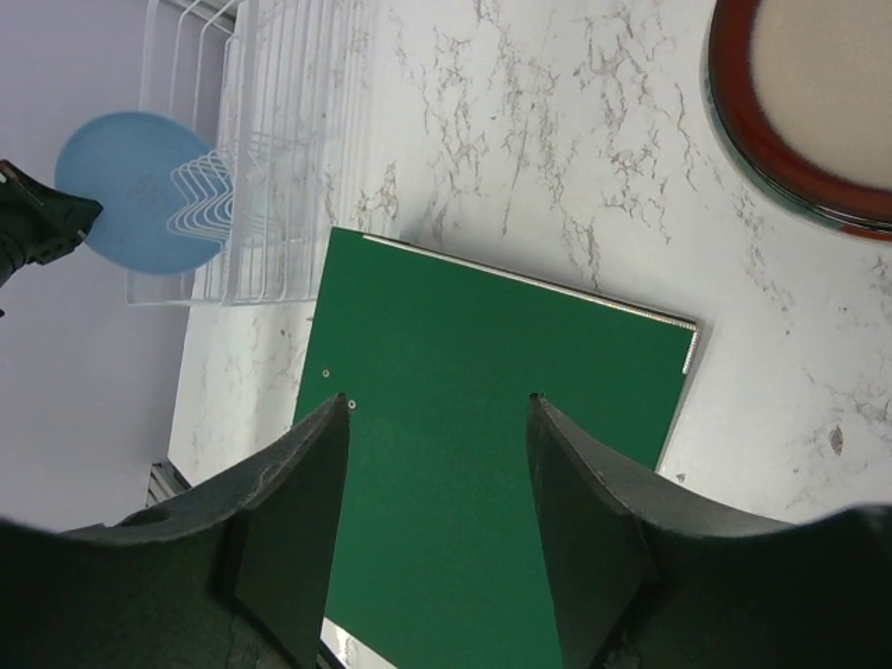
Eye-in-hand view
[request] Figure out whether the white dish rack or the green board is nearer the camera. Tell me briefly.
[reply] The nearer one is the green board.
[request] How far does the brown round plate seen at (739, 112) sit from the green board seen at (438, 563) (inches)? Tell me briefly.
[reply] roughly 13.4 inches
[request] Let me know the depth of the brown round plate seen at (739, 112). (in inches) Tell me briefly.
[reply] Maybe 10.5 inches.
